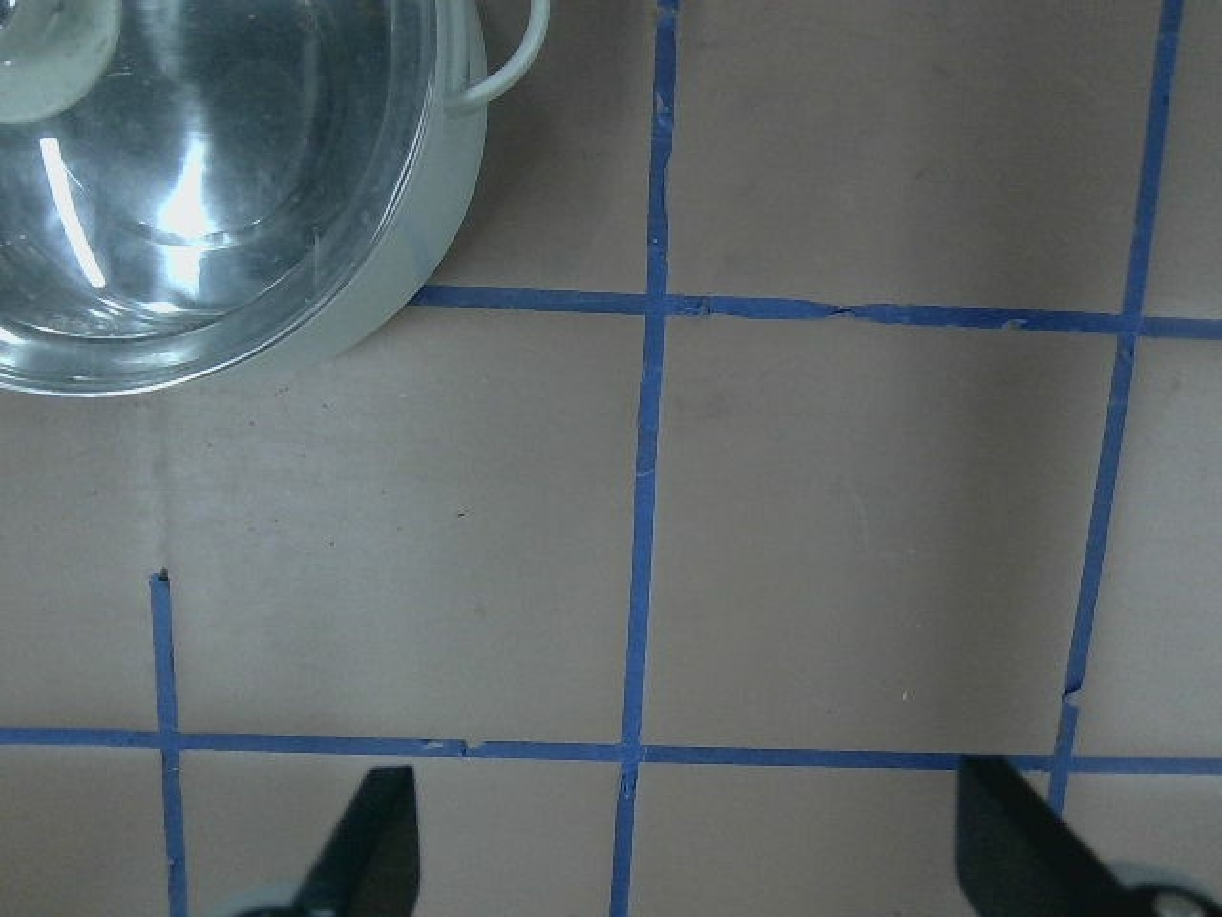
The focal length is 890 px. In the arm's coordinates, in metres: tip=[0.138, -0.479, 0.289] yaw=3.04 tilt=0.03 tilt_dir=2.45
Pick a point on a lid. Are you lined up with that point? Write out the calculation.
Lid: pixel (205, 153)
Spot straight below the gripper: (626, 499)
Error right in the image ≈ -0.177 m
Error up in the image ≈ 0.164 m
Image right, in the arm's axes = (cos(yaw), sin(yaw)) = (cos(3.04), sin(3.04)) = (-0.995, 0.101)
Image up, in the arm's axes = (-sin(yaw), cos(yaw)) = (-0.101, -0.995)
Move = error right * image right + error up * image up = -0.177 * (-0.995, 0.101) + 0.164 * (-0.101, -0.995) = (0.160, -0.181) m
Target = tip + move = (0.138, -0.479) + (0.160, -0.181) = (0.298, -0.660) m
Distance to move = sqrt(0.160^2 + (-0.181)^2) = 0.242 m
Lined up (within 0.02 m)? 0.242 >= 0.02, so no
